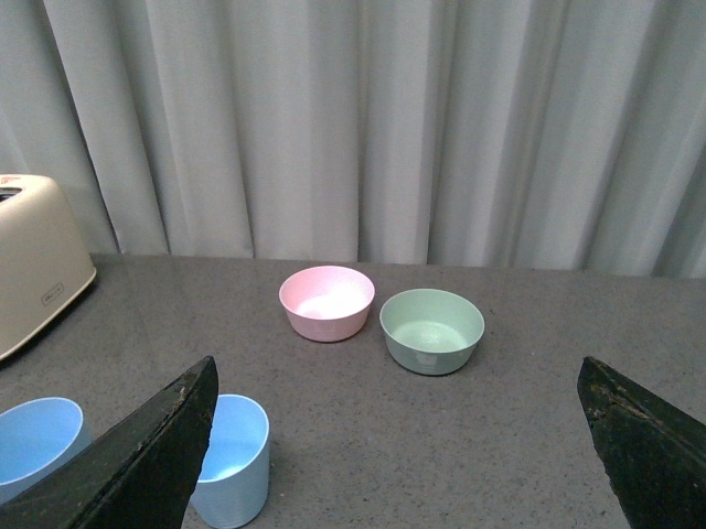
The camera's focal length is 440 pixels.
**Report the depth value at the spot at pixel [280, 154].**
63.6 centimeters

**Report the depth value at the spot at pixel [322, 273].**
60.9 centimeters

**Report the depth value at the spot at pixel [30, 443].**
36.0 centimeters

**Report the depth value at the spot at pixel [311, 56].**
55.0 centimeters

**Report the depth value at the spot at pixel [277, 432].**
42.6 centimeters

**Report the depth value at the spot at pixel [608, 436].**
8.9 centimeters

